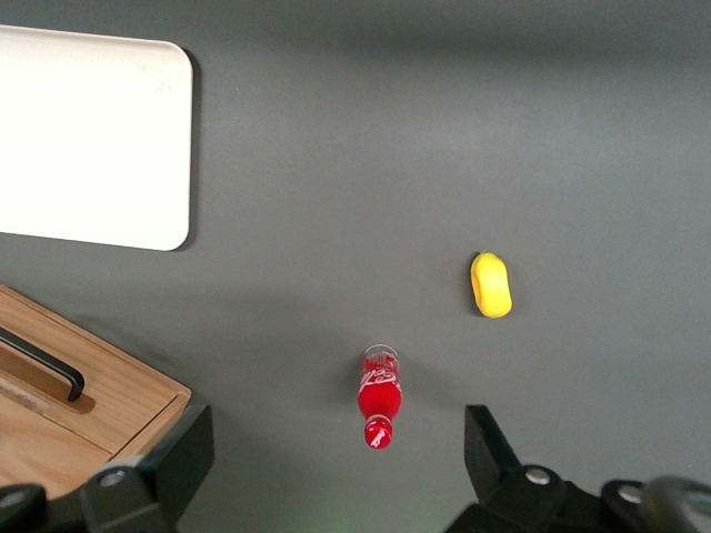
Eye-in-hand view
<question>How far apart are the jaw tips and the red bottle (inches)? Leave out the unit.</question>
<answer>13.4</answer>
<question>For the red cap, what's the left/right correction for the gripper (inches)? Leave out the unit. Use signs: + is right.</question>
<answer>1.1</answer>
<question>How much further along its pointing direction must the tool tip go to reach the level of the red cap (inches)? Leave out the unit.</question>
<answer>10.2</answer>
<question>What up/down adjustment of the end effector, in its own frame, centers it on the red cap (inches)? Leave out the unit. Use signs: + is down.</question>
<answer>5.6</answer>
